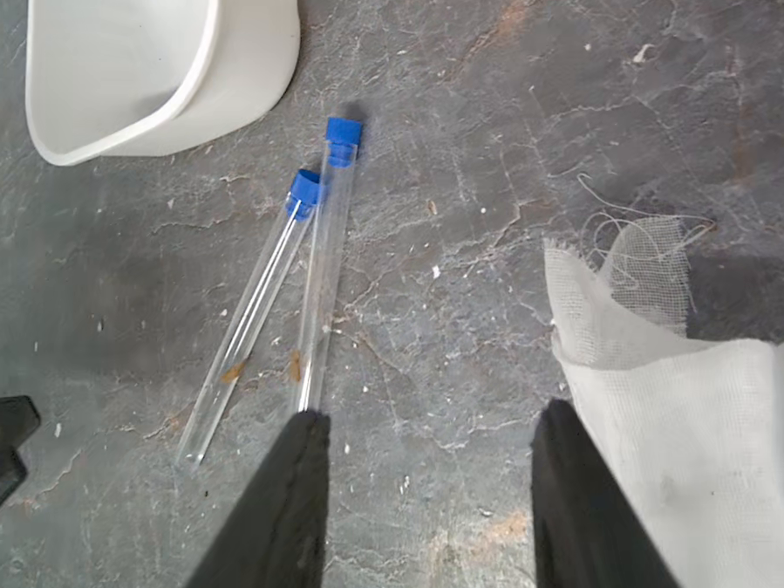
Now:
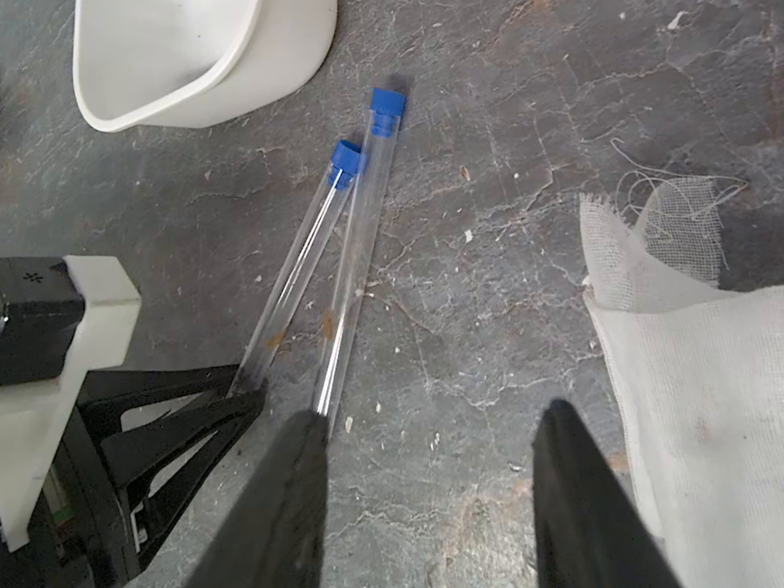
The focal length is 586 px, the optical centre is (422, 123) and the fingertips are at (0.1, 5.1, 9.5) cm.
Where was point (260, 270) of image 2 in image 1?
[225, 303]
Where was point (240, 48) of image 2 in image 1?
[197, 79]
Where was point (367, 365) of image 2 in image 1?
[335, 404]
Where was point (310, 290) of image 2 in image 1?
[274, 325]
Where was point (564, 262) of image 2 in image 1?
[532, 300]
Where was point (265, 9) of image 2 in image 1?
[222, 39]
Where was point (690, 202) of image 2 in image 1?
[656, 244]
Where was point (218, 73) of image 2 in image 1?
[175, 106]
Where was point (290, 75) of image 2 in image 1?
[253, 103]
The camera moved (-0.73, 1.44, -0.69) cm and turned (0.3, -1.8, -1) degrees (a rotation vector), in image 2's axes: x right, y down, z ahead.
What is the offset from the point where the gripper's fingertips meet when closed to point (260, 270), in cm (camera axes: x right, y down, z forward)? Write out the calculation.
Match in image 1: (225, 303)
Lens distortion: small
Corrected for the turn = (225, 303) rotated by (-0.3, 1.8, 1) degrees = (242, 301)
Parallax in y = 301 - 270 = 31 px
Pixels from centre = 301 - 123 = 178 px
Depth = (focal length * move down - pixels from centre * move ahead) / parallax = (586 * 1.44 - 178 * (-0.69)) / 31 = (843.84 - (-122.82)) / 31 = 966.66 / 31 = 31.2 cm
Right of the camera ≈ -8.6 cm
Down from the camera ≈ 7.3 cm
Offset = (right, down, depth) - fingertips = (-8.6, 7.3, 31.2) - (0.1, 5.1, 9.5) = (-8.7, 2.2, 21.7) cm
Between the fingers? no
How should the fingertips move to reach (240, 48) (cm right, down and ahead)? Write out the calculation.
Match in image 1: (197, 79)
Lens distortion: small
Corrected for the turn = (197, 79) rotated by (-0.3, 1.8, 1) degrees = (219, 79)
Parallax in y = 79 - 48 = 31 px
Pixels from centre = 79 - 123 = -44 px
Depth = (focal length * move down - pixels from centre * move ahead) / parallax = (586 * 1.44 - (-44) * (-0.69)) / 31 = (843.84 - 30.36) / 31 = 813.48 / 31 = 26.2 cm
Right of the camera ≈ -8.2 cm
Down from the camera ≈ -3.1 cm
Offset = (right, down, depth) - fingertips = (-8.2, -3.1, 26.2) - (0.1, 5.1, 9.5) = (-8.3, -8.2, 16.7) cm
Between the fingers? no
